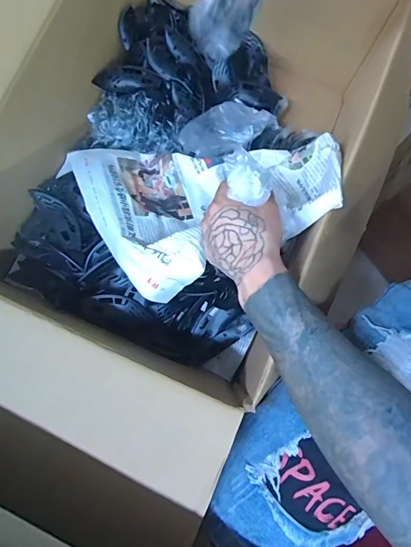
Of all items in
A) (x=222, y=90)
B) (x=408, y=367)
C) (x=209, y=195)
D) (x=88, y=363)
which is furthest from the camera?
(x=222, y=90)

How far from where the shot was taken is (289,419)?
1.158ft

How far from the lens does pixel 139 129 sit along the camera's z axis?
58.0 centimetres

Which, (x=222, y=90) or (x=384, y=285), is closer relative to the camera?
(x=222, y=90)

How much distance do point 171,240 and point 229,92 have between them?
11.39 inches

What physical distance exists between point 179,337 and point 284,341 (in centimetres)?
20.4

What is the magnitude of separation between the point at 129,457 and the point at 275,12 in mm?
581

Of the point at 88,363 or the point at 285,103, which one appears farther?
the point at 285,103

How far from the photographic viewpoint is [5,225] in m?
0.499

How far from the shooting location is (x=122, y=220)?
44.5 centimetres

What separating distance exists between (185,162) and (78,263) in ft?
0.654

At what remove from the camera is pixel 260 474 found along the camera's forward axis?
1.107 feet

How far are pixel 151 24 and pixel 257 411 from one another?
1.920 feet

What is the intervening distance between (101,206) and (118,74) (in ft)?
0.786

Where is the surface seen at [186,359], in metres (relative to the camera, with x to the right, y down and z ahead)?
(-0.024, 0.110, 0.483)

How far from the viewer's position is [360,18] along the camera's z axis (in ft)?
1.591

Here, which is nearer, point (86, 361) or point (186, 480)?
point (186, 480)

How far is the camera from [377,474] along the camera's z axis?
0.822 feet

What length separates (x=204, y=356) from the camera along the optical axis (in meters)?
0.496

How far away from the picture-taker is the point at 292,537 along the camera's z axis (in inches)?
12.77

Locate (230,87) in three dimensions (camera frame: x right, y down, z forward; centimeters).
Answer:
(3.8, -27.9, 56.9)

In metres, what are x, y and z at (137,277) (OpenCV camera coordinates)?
(-0.078, 0.005, 0.436)

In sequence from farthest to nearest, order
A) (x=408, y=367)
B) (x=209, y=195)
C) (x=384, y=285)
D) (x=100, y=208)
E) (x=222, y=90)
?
(x=384, y=285), (x=222, y=90), (x=209, y=195), (x=100, y=208), (x=408, y=367)
